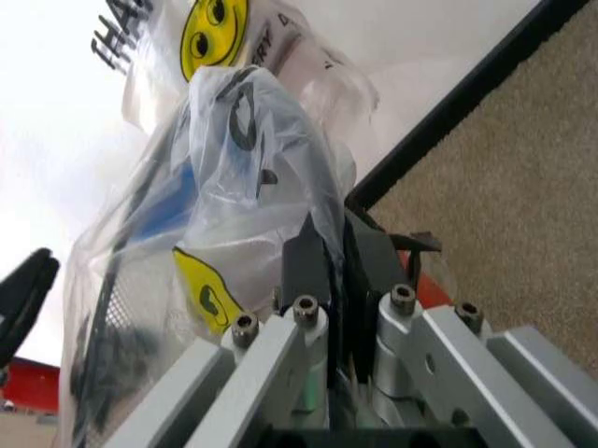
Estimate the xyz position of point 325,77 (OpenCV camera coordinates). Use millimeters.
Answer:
(41, -152, 415)

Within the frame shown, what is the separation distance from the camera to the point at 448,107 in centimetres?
48.1

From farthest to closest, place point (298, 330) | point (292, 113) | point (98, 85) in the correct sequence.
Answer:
point (98, 85)
point (292, 113)
point (298, 330)

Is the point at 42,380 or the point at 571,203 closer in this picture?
the point at 571,203

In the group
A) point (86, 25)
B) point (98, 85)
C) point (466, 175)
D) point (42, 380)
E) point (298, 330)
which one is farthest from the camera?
point (42, 380)

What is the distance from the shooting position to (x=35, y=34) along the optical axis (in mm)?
354

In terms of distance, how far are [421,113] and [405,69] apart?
0.235ft

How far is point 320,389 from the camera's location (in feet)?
0.30

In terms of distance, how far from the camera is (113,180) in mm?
478

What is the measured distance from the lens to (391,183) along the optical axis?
551mm

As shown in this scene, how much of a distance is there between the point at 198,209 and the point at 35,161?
0.45 meters

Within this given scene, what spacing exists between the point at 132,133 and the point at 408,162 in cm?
44.6

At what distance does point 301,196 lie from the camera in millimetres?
125

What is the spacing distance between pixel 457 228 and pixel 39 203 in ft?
2.16

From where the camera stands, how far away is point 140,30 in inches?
13.04

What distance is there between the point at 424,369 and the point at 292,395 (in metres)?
0.04

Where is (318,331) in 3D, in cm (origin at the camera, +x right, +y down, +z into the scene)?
(0.6, 2.3, 8.6)

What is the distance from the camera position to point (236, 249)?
0.463ft

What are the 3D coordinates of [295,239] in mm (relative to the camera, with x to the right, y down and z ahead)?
(0, 4, 116)

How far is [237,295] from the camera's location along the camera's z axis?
149 mm

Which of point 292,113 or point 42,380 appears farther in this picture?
point 42,380

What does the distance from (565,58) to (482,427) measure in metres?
0.53
